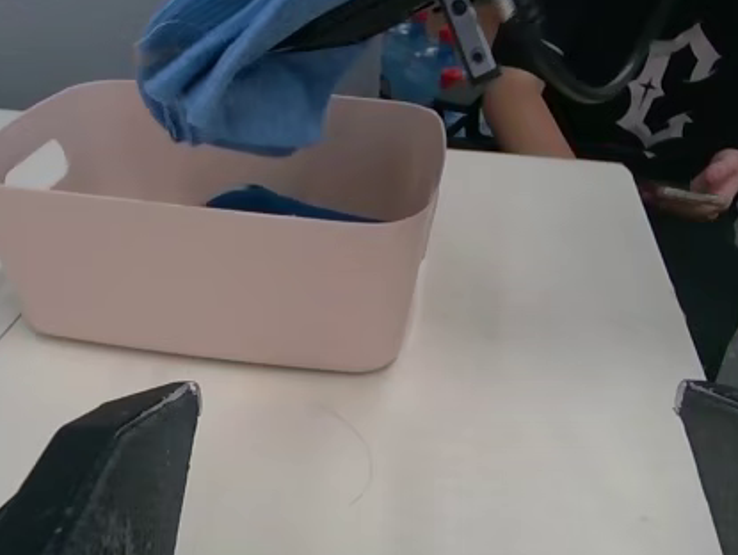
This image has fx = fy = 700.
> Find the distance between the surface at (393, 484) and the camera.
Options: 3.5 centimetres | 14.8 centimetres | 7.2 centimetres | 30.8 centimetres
30.8 centimetres
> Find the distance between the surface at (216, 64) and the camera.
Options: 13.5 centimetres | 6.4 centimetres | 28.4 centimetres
28.4 centimetres
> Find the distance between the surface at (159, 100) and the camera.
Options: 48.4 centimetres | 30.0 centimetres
30.0 centimetres
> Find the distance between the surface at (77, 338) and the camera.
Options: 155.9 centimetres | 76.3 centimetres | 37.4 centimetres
37.4 centimetres
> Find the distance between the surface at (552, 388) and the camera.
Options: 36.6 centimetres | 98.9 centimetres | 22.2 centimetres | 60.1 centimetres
36.6 centimetres
